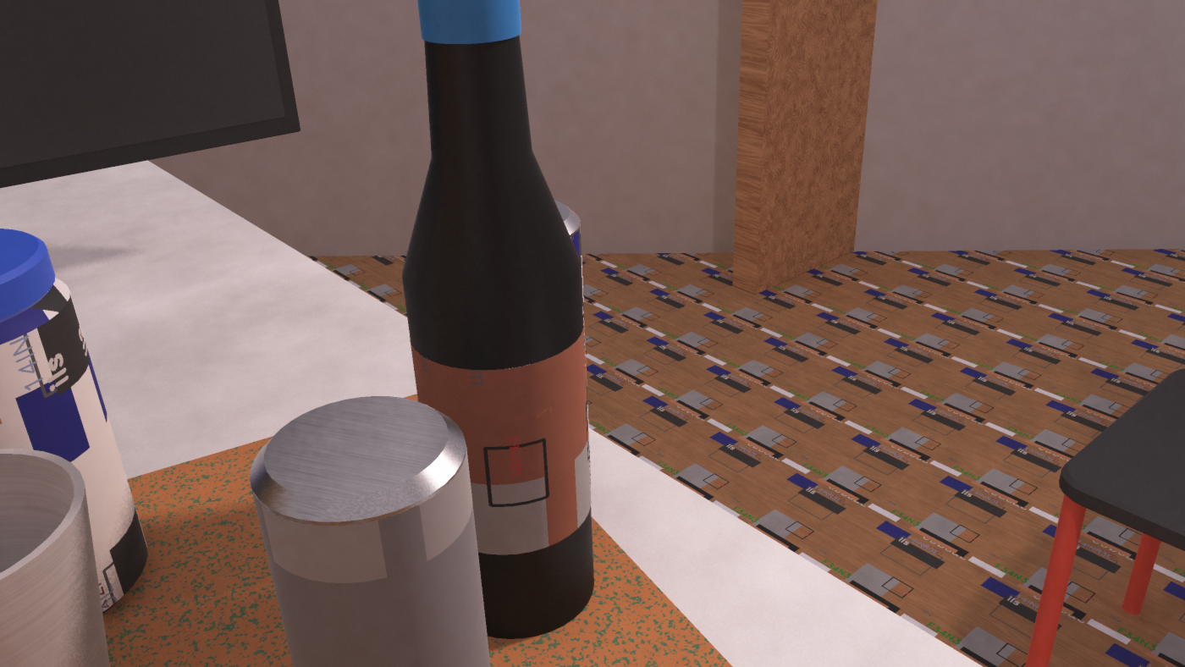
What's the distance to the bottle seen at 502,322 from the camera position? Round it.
31cm
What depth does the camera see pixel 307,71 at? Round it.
292cm
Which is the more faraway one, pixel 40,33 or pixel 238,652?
Pixel 40,33
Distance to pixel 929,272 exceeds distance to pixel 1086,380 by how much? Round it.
58cm
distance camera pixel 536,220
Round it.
31cm
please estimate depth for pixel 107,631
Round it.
38cm
